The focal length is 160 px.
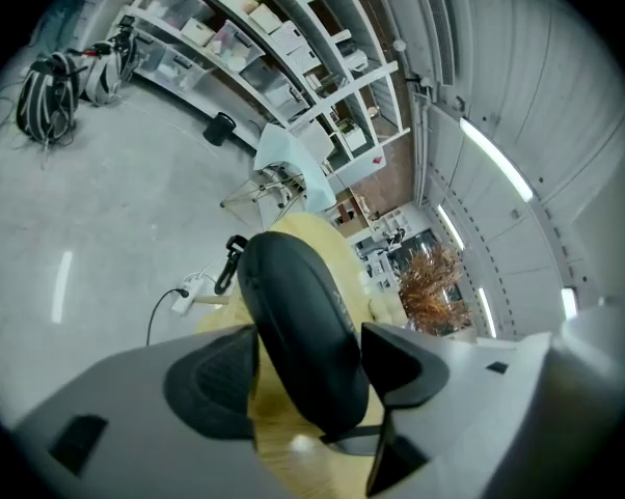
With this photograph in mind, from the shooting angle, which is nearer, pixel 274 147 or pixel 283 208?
pixel 274 147

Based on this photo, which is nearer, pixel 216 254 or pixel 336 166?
pixel 216 254

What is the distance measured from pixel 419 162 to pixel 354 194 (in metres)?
1.75

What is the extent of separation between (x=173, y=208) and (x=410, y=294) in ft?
3.66

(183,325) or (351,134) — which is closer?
(183,325)

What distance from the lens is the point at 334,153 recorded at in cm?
209.3

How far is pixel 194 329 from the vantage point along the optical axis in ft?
1.80

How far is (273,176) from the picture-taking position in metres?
1.62

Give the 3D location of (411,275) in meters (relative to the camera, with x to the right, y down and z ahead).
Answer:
(0.232, 0.061, 0.329)

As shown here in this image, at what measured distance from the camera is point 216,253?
0.83 m

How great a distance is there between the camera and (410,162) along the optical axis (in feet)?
10.28

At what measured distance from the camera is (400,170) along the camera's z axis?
3.33 meters

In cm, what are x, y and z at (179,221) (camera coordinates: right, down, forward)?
(-72.7, -15.3, 69.0)

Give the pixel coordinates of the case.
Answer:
(300, 338)

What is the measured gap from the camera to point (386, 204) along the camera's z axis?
4.62 m

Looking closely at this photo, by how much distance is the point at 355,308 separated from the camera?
0.30 metres

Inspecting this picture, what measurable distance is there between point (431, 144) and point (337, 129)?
2597 mm

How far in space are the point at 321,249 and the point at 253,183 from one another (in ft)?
4.87
